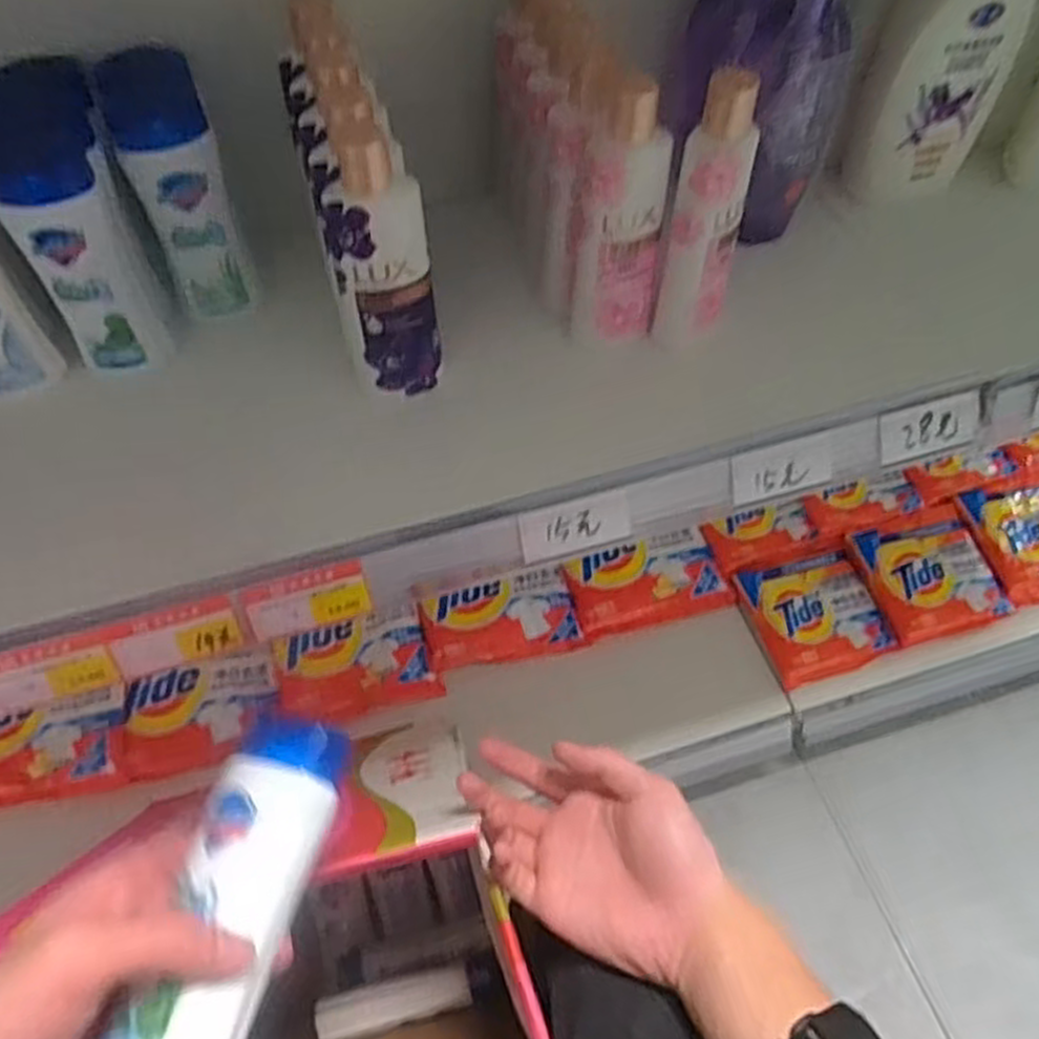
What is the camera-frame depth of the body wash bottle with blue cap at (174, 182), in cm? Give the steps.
Edges: (128, 47), (228, 314)
Physical span across the view ~ 18.0 cm
Span in the image = sqrt((228 - 128)**2 + (314 - 47)**2) = 285 px
Focal length ~ 830 px
Distance from the camera = focal length * physical span / span in the image = 830 * 18.0 / 285 = 52.4 cm
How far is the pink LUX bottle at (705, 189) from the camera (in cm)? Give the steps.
Edges: (738, 66), (677, 346)
Physical span across the view ~ 17.6 cm
Span in the image = sqrt((738 - 677)**2 + (346 - 66)**2) = 287 px
Distance from the camera = focal length * physical span / span in the image = 830 * 17.6 / 287 = 50.9 cm
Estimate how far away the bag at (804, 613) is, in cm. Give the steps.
Edges: (787, 564), (845, 674)
Physical span across the view ~ 15.1 cm
Span in the image = sqrt((845 - 787)**2 + (674 - 564)**2) = 124 px
Distance from the camera = focal length * physical span / span in the image = 830 * 15.1 / 124 = 101.1 cm
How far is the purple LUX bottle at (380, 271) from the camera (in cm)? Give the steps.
Edges: (391, 145), (427, 391)
Physical span across the view ~ 14.5 cm
Span in the image = sqrt((427 - 391)**2 + (391 - 145)**2) = 249 px
Distance from the camera = focal length * physical span / span in the image = 830 * 14.5 / 249 = 48.3 cm
